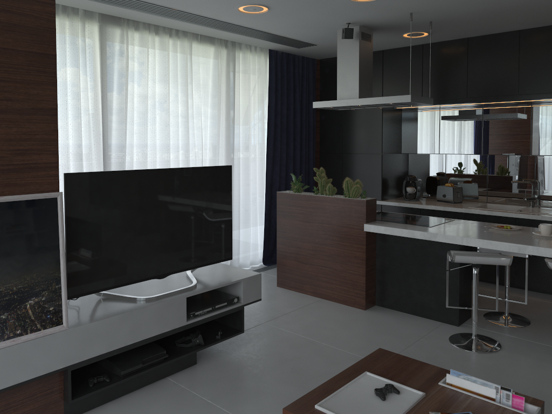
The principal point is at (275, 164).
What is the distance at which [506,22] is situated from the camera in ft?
14.3

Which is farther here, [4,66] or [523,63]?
[523,63]

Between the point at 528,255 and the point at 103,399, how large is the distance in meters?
3.10

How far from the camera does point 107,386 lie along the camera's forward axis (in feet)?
8.52

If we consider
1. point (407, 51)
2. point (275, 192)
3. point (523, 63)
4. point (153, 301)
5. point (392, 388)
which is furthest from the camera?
point (275, 192)

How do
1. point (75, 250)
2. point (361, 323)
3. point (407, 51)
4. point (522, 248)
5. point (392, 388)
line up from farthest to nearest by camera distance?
point (407, 51) > point (361, 323) > point (522, 248) > point (75, 250) > point (392, 388)

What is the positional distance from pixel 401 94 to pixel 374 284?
2321mm

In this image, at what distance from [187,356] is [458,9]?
3.38 m

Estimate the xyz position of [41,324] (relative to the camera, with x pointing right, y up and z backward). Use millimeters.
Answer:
(-1152, -788, -2342)

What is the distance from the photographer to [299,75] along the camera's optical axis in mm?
6028

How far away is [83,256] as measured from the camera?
2688 millimetres

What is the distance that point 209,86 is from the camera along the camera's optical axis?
16.7ft

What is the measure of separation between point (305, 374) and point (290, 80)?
374cm

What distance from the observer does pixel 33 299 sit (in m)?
2.32

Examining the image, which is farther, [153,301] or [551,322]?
[551,322]

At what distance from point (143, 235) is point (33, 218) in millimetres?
762

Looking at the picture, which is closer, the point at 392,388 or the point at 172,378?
the point at 392,388

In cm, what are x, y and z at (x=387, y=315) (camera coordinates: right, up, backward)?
(94, -127, -402)

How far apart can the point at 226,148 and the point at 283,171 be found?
914mm

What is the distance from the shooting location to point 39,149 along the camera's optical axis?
7.70 ft

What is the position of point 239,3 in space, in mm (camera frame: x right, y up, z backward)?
(-291, 1269, -3752)

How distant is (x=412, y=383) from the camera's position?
7.25 ft

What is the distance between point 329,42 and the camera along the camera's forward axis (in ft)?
17.1
